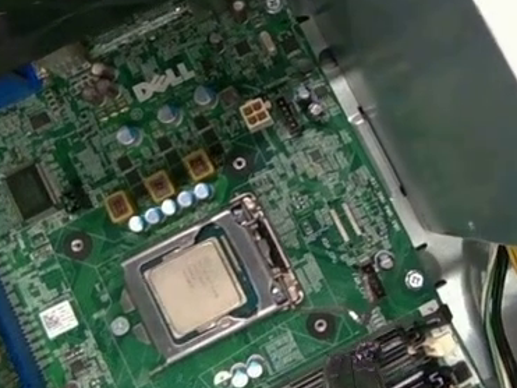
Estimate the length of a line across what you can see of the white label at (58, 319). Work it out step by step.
Real size: about 1.4 cm
Edge pixels: (43, 327), (73, 312)
Size in the image = sqrt((73 - 43)^2 + (327 - 312)^2) = 34 px
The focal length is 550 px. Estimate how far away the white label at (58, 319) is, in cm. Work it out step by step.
Depth = focal length * real size / size in the image = 550 * 1.4 / 34 = 22.6 cm
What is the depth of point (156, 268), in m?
0.22
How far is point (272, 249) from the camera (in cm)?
22.8
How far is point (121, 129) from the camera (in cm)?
22.7
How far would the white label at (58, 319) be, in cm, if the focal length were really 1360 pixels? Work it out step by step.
Depth = focal length * real size / size in the image = 1360 * 1.4 / 34 = 56.0 cm
